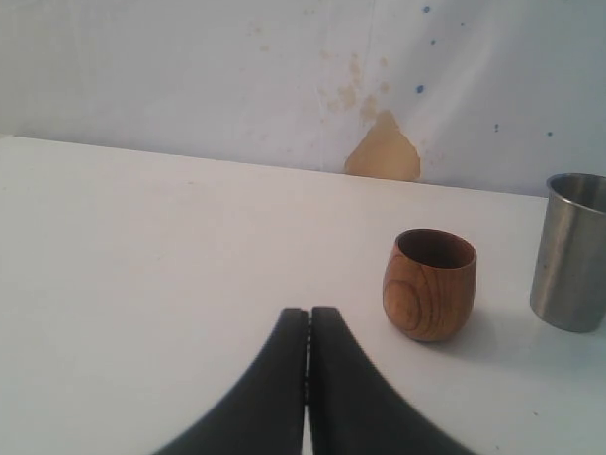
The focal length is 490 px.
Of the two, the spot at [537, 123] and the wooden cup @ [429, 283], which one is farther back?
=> spot at [537, 123]
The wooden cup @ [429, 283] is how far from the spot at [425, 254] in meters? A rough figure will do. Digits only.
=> 0.05
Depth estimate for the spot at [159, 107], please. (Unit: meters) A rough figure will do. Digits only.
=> 0.63
